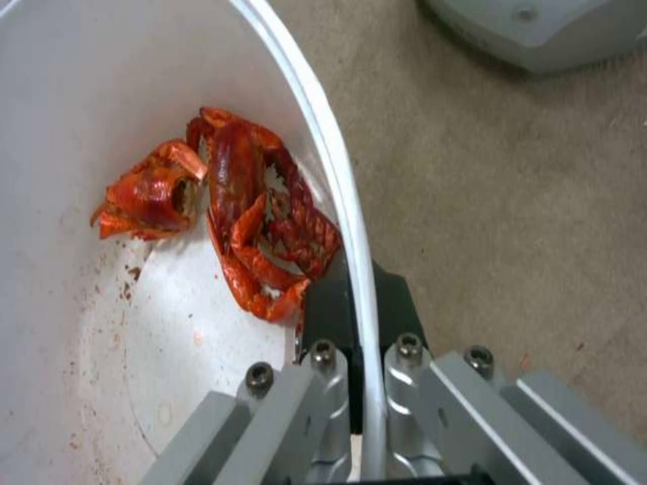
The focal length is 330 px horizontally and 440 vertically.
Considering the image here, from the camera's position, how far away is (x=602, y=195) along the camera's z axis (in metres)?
0.557

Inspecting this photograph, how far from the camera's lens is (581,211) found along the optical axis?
568 millimetres

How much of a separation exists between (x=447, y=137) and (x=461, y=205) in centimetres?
11.2

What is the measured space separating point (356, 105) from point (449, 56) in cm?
21.3

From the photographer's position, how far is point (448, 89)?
2.236 feet

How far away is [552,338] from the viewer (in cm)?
59.3

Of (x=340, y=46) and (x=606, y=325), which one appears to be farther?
(x=340, y=46)

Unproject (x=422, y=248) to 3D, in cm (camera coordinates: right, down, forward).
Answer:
(20.9, 0.9, 69.8)

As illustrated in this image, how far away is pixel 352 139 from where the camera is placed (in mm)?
771

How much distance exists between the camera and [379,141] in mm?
750

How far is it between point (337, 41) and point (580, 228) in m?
0.591

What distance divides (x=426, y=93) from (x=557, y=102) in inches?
9.28

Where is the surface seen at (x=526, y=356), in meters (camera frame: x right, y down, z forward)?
(0.382, 0.162, 0.619)

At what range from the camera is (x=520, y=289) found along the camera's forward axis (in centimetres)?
60.8

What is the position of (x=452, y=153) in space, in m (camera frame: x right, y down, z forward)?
(0.263, -0.137, 0.672)

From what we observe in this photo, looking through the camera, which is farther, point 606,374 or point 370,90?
point 370,90

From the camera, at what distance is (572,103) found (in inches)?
22.89

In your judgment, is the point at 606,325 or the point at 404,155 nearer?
the point at 606,325

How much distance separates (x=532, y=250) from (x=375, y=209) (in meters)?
0.315

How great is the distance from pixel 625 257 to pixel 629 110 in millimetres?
186

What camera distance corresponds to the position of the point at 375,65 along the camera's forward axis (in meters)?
0.757
